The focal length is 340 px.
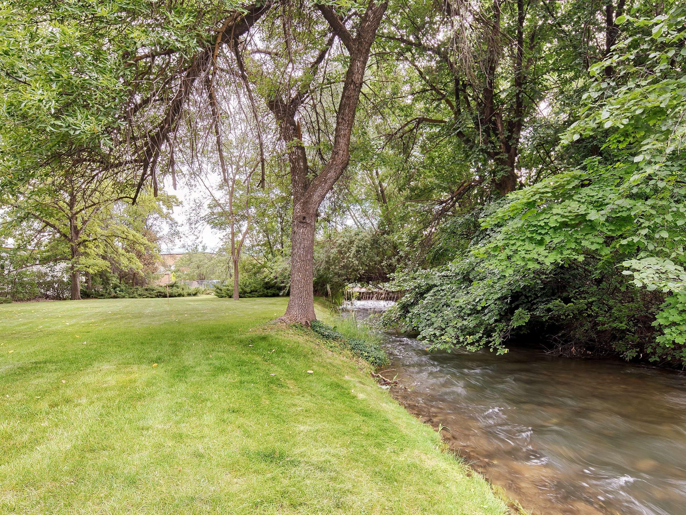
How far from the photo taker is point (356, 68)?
719 centimetres

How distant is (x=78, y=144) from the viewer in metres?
5.21

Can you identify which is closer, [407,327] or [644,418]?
[644,418]

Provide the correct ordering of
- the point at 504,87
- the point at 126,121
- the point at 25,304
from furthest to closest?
the point at 25,304, the point at 504,87, the point at 126,121

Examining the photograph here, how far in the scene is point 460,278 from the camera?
306 inches

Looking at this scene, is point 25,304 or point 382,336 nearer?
point 382,336

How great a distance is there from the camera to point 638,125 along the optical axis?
13.5ft

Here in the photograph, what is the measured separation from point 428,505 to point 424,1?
9.92 metres

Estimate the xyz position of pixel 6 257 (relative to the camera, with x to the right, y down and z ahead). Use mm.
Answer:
(-15336, -4, 18181)

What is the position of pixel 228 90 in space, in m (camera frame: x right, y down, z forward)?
(-1.99, -3.00, 6.51)

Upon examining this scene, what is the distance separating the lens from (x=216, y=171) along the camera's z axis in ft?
26.9

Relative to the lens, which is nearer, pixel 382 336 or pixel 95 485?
pixel 95 485

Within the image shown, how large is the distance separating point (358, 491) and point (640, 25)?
5.59m

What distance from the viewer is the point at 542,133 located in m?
7.46

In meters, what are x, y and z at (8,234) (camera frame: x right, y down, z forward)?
(-14.52, -1.03, 17.29)

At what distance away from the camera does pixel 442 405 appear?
5520 mm

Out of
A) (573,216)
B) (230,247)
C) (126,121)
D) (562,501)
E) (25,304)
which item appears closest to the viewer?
(562,501)

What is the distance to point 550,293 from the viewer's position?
7373 millimetres

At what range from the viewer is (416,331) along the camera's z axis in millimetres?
12085

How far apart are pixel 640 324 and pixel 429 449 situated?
590 cm

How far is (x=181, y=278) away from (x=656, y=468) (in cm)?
3906

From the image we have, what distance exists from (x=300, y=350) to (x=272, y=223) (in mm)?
6033

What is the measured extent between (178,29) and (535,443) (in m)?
7.26
